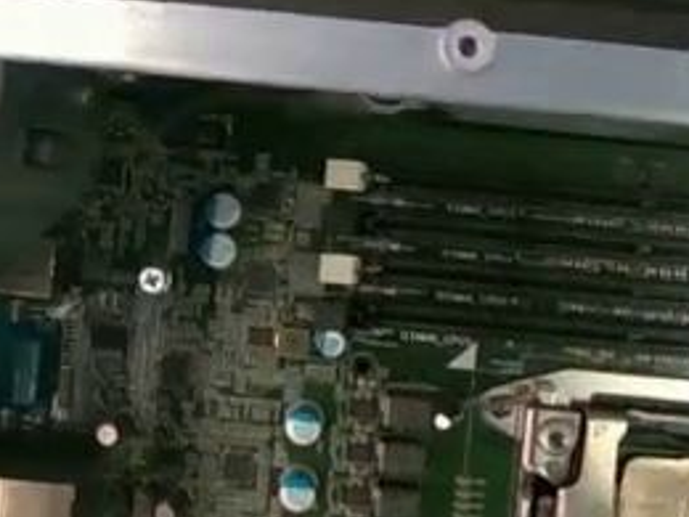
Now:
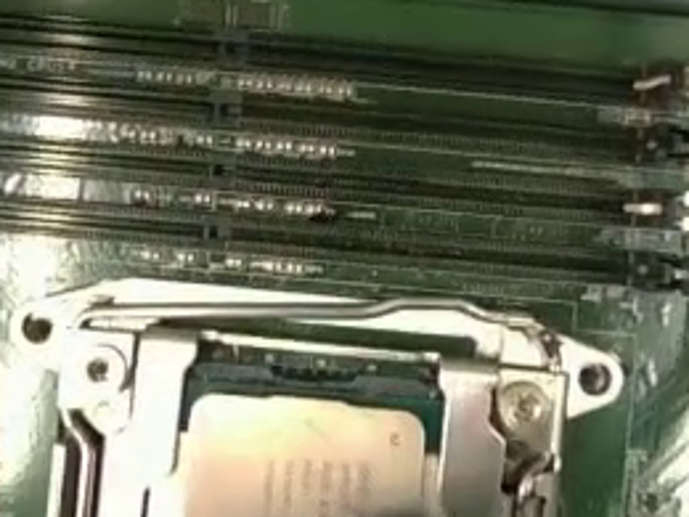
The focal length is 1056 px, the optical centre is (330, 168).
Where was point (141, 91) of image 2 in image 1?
[577, 232]
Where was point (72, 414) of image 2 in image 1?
[534, 471]
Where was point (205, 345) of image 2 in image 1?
[630, 421]
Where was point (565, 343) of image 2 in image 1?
out of view
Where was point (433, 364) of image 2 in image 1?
out of view
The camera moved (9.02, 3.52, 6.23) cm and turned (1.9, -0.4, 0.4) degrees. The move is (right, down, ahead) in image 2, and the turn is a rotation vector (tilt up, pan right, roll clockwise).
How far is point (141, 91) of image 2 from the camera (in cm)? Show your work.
Same point in image 1: (577, 232)
Lens distortion: small
Without the rotation = (577, 232) rotated by (-1.9, 0.4, -0.4) degrees = (586, 266)
Disparity in x = 586 − 141 = 445 px
Pixels from centre = 586 − 330 = 256 px
Depth = (focal length × move right − pixels from centre × move ahead) / disparity = (1056 × 9.02 − 256 × 6.23) / 445 = (9525.12 − 1594.88) / 445 = 7930.24 / 445 = 17.8 cm
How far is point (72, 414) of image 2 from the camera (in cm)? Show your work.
Same point in image 1: (534, 471)
Lens distortion: small
Without the rotation = (534, 471) rotated by (-1.9, 0.4, -0.4) degrees = (546, 508)
Disparity in x = 546 − 72 = 474 px
Pixels from centre = 546 − 330 = 216 px
Depth = (focal length × move right − pixels from centre × move ahead) / disparity = (1056 × 9.02 − 216 × 6.23) / 474 = (9525.12 − 1345.68) / 474 = 8179.44 / 474 = 17.3 cm
